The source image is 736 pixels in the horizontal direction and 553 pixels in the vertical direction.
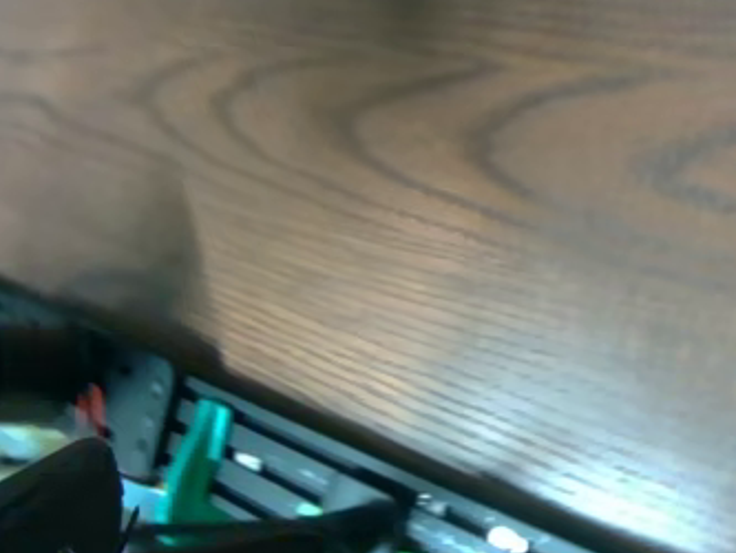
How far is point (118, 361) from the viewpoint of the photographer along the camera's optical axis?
466mm

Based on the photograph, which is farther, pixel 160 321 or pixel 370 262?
pixel 160 321

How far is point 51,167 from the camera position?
2.007ft

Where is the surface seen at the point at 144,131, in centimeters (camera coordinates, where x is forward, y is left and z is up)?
(54.3, 16.1, 10.7)

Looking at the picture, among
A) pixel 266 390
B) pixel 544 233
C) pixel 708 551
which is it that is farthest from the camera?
pixel 266 390

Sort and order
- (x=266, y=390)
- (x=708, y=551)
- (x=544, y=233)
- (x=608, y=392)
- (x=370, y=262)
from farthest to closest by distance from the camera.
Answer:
1. (x=266, y=390)
2. (x=370, y=262)
3. (x=544, y=233)
4. (x=608, y=392)
5. (x=708, y=551)

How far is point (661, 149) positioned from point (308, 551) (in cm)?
22.8

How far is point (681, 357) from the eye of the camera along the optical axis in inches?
11.46

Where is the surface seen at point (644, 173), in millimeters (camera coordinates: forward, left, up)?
(311, -126, 47)

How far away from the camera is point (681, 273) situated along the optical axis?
29.5 cm

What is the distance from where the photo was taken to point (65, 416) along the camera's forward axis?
0.458 meters

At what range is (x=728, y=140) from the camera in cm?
29.0

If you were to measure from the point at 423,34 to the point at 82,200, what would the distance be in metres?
0.314

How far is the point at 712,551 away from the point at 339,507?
0.552 feet

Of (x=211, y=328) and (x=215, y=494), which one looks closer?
(x=215, y=494)

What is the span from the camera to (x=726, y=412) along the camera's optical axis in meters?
0.278

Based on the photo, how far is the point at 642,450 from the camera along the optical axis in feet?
0.974

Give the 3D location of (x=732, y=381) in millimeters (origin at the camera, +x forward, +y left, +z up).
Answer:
(278, -148, -43)

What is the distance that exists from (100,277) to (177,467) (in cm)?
19.0

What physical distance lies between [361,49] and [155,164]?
186 millimetres

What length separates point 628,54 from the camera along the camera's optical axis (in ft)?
1.058

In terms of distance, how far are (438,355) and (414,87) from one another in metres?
0.150

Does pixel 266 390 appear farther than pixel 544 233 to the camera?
Yes
